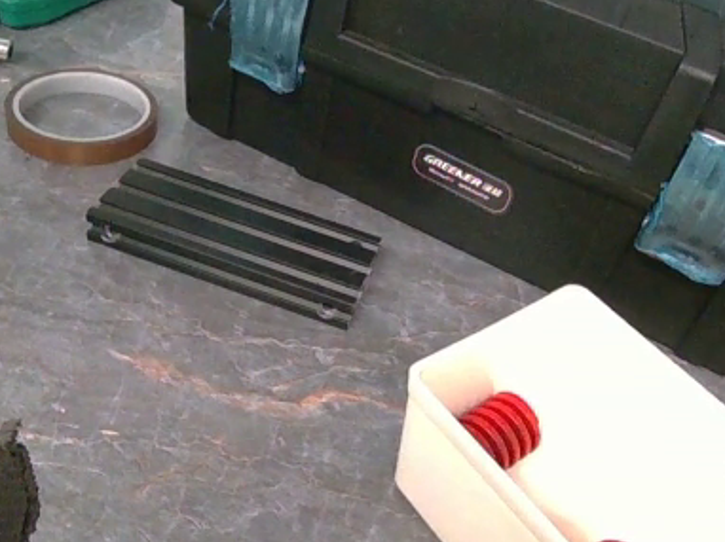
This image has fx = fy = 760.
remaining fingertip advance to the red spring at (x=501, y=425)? ~18.0 centimetres.
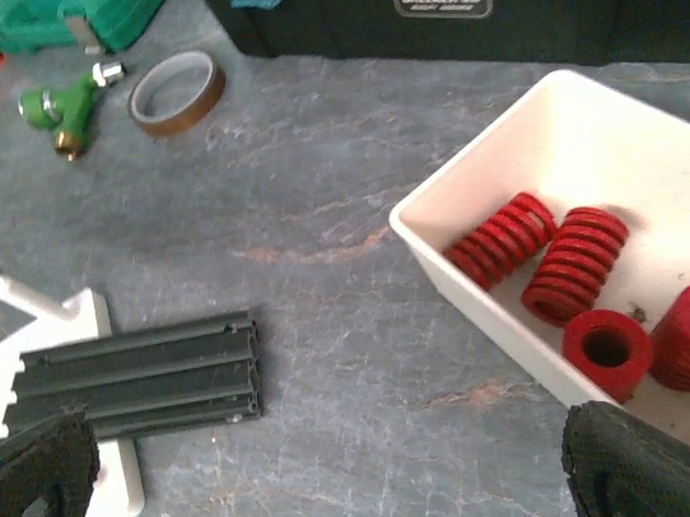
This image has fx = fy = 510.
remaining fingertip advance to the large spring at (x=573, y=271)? ~13.2 centimetres.
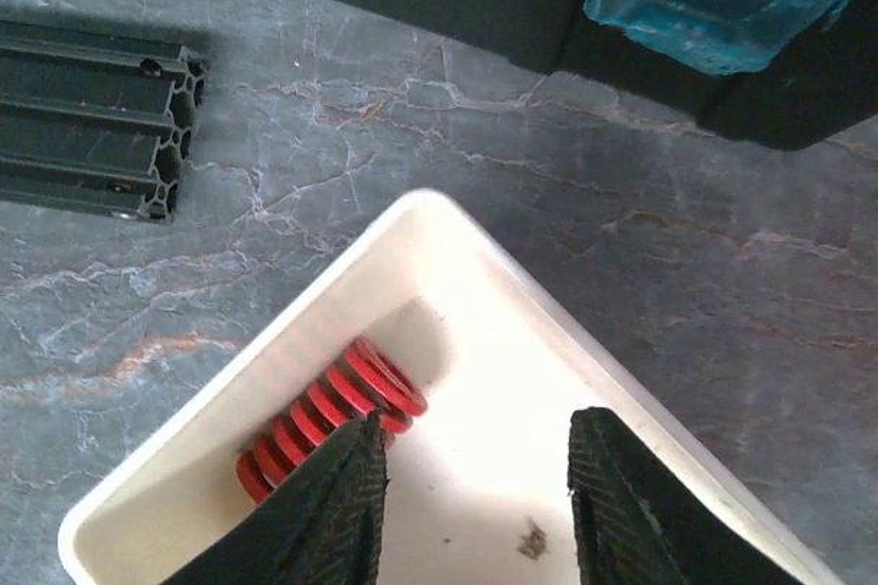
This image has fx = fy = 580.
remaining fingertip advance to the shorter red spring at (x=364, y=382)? ~6.1 centimetres.
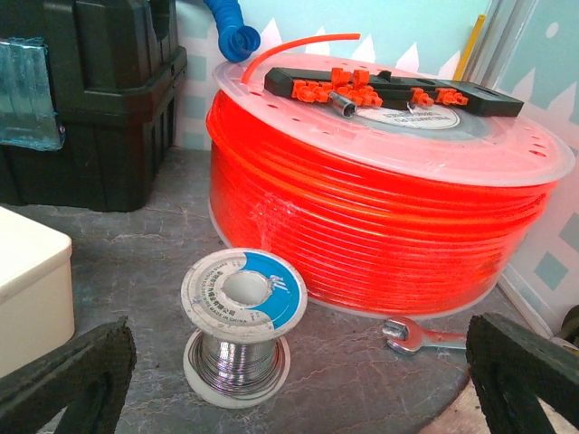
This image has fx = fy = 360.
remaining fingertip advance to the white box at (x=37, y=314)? ~6.8 centimetres.
